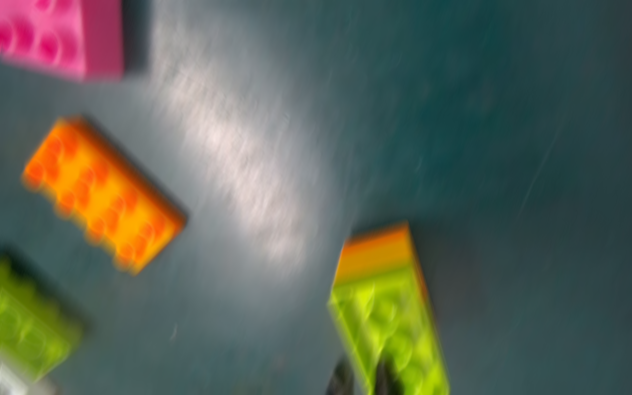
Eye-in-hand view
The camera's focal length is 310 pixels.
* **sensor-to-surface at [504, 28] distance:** 4.5 in
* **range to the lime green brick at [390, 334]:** 4.6 in
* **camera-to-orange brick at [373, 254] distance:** 5.2 in
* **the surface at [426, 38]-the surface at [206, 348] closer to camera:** the surface at [426, 38]
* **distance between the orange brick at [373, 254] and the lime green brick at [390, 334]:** 1.2 in
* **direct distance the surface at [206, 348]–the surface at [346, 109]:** 6.1 in
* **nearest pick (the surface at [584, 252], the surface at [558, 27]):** the surface at [558, 27]
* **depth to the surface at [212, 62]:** 5.6 in
